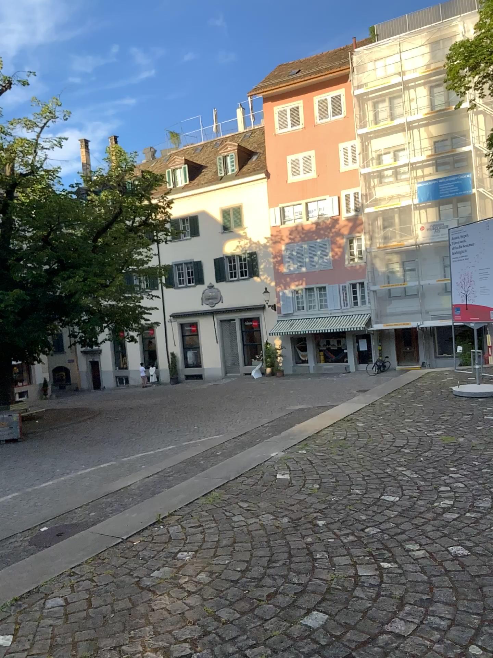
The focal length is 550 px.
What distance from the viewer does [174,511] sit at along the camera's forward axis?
3.68 meters

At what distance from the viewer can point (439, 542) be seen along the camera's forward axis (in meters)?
2.91

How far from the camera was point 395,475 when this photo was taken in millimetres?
4102

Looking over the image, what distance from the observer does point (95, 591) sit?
2656 millimetres

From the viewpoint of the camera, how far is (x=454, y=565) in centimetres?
266

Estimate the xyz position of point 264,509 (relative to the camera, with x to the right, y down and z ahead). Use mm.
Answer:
(125, 1224, 3600)

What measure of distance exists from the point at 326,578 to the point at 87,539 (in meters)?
1.46

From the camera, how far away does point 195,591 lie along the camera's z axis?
2.60 m

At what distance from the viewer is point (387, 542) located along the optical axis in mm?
2947

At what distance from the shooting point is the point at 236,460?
4879 millimetres

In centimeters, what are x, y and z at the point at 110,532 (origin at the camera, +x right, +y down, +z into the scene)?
(-82, 128, 334)

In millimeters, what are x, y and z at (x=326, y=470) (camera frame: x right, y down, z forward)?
(643, 1181, 4375)

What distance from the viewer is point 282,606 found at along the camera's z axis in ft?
7.89

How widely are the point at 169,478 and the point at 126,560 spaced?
1.62 meters
